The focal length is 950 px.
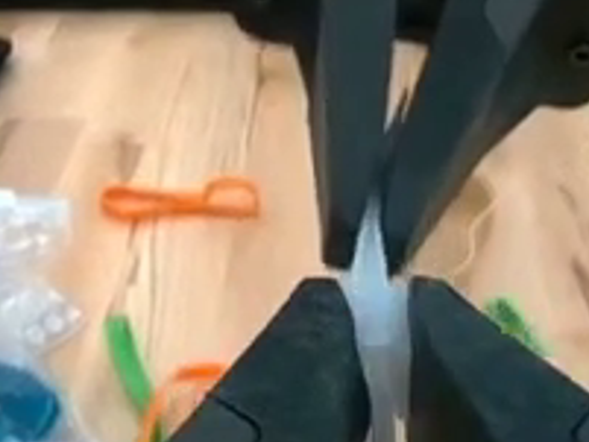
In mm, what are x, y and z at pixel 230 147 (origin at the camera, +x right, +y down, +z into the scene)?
(-33, -38, 481)

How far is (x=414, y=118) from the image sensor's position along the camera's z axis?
0.442 ft

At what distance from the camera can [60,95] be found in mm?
523

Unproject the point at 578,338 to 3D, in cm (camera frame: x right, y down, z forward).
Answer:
(11.1, 4.5, 37.3)

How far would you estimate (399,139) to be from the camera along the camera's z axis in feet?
0.442

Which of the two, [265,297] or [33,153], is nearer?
[265,297]

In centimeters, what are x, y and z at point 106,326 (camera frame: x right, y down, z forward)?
(-7.4, 4.1, 37.8)

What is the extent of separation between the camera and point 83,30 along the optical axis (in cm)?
58.4

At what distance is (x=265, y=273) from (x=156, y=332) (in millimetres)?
54

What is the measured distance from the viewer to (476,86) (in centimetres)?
13.8

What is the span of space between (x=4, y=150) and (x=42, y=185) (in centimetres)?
3.9

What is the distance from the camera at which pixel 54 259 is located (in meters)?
0.393

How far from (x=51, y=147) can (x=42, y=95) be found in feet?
0.177

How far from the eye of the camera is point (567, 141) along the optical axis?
18.97 inches

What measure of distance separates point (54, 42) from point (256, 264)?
0.804 feet

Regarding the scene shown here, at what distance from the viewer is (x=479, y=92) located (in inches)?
5.41

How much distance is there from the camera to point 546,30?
0.518 feet

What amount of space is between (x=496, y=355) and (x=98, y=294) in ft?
1.074

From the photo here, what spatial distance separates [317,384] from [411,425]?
2.2 cm
